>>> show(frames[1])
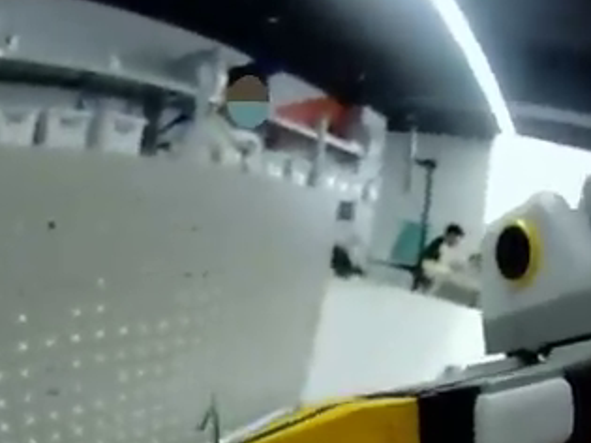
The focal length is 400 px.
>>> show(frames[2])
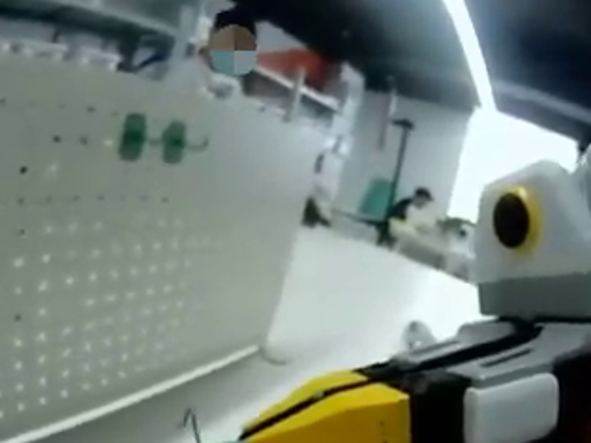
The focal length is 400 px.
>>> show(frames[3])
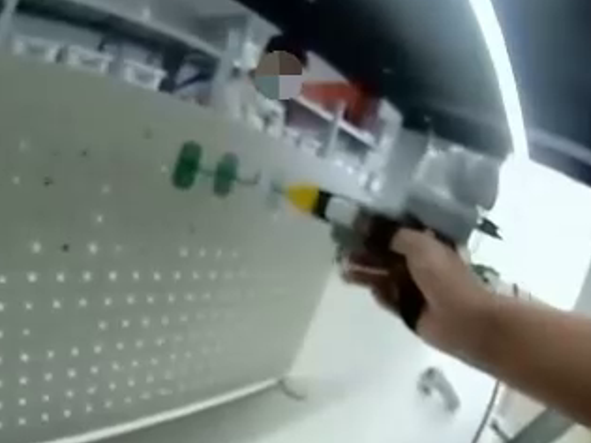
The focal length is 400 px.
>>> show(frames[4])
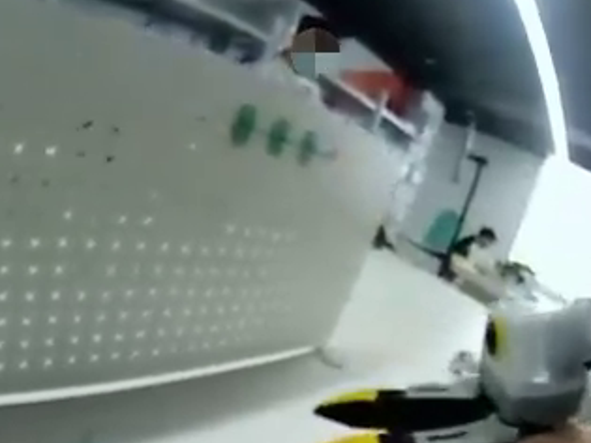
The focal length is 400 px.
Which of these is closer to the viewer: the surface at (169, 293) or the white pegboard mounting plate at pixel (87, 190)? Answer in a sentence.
Of the surface at (169, 293) and the white pegboard mounting plate at pixel (87, 190), the shallower in depth is the white pegboard mounting plate at pixel (87, 190).
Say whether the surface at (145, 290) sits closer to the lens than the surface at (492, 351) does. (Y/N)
N
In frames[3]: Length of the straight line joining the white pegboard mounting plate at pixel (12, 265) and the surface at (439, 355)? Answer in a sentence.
distance from the white pegboard mounting plate at pixel (12, 265) to the surface at (439, 355) is roughly 1.18 m
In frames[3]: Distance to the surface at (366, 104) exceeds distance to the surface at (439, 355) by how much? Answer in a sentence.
Depth-wise, the surface at (366, 104) exceeds the surface at (439, 355) by 3.74 m.
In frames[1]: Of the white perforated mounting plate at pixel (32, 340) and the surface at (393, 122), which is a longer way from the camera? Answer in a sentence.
From the camera's viewpoint, the farther of the white perforated mounting plate at pixel (32, 340) and the surface at (393, 122) is the surface at (393, 122).
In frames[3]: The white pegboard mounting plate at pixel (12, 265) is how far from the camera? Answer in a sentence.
The z-distance from the camera to the white pegboard mounting plate at pixel (12, 265) is 0.24 m.
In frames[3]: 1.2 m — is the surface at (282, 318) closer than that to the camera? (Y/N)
Y
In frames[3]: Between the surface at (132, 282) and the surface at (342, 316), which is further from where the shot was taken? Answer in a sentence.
Out of the surface at (342, 316) and the surface at (132, 282), the one further from the camera is the surface at (342, 316).
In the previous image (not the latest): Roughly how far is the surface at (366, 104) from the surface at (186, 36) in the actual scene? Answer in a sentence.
Taking depth into account, the surface at (366, 104) and the surface at (186, 36) are 2.91 m apart.
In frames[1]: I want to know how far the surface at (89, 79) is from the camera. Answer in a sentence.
In camera coordinates, the surface at (89, 79) has a depth of 2.25 m.
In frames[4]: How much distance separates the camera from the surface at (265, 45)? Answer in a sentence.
The distance from the camera to the surface at (265, 45) is 2.73 m.
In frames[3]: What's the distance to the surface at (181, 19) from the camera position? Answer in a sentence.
The surface at (181, 19) appears at a camera distance of 2.85 m.
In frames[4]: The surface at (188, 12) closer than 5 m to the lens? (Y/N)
Y
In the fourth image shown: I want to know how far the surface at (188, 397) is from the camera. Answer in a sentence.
The camera sees the surface at (188, 397) at a depth of 0.43 m.
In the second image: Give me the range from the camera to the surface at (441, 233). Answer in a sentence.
In camera coordinates, the surface at (441, 233) has a depth of 3.94 m.
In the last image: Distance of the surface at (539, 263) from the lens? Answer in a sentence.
Judging by eye, the surface at (539, 263) is 4.41 m from the camera.
